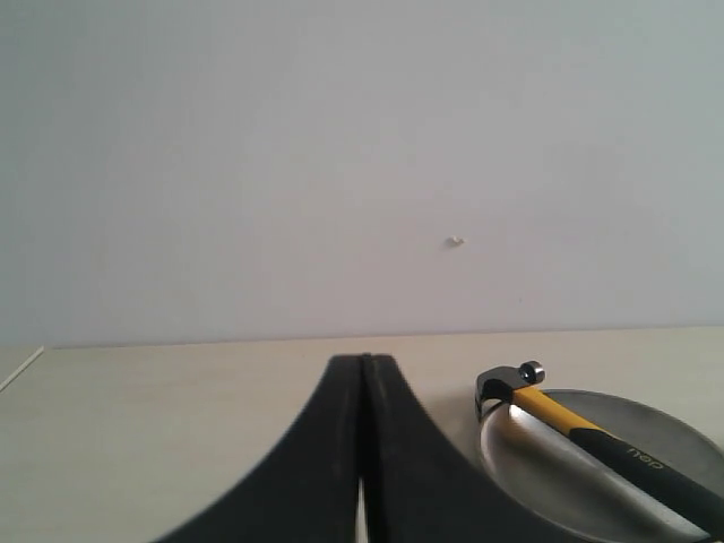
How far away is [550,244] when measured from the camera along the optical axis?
26.72 inches

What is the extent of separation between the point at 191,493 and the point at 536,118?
0.504 m

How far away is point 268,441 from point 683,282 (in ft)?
1.797

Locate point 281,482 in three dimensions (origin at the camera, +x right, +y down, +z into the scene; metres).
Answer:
(-0.010, 0.030, 0.071)

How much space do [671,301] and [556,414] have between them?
0.339 meters

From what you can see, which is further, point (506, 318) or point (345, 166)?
point (506, 318)

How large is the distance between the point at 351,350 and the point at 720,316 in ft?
1.582

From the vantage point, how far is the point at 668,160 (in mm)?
650

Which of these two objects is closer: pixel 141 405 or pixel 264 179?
pixel 141 405

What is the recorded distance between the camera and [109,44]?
1.864 ft

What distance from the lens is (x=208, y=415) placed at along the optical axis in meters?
0.542

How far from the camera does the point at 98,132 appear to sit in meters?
0.598

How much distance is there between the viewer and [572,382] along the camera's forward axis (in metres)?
0.593

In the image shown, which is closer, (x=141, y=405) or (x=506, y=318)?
(x=141, y=405)

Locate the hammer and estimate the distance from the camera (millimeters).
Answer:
(600, 434), 448 millimeters

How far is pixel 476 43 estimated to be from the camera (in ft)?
1.937

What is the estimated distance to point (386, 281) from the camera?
68.2 cm

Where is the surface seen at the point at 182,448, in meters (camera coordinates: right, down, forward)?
(-0.156, 0.178, 0.493)
